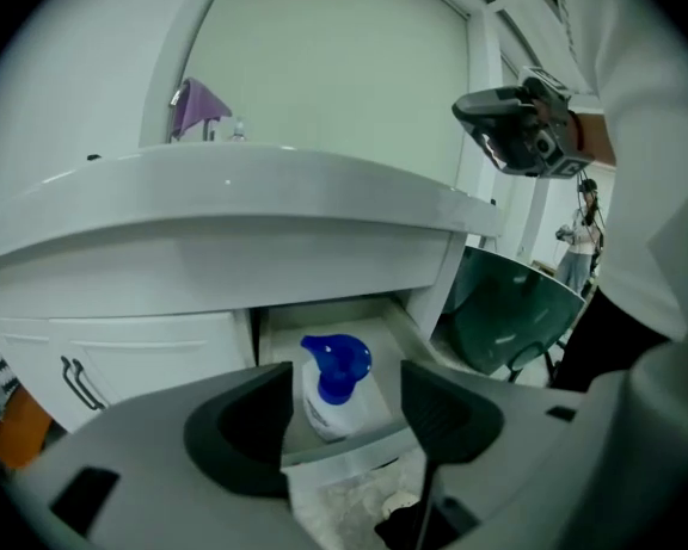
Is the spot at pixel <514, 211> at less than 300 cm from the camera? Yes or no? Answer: yes
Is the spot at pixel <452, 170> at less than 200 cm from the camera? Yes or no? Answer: yes
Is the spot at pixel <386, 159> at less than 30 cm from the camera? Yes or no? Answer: no
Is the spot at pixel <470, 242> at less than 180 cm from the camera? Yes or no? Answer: yes
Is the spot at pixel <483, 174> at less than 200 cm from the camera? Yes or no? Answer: yes
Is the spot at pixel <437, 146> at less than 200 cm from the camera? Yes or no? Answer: yes
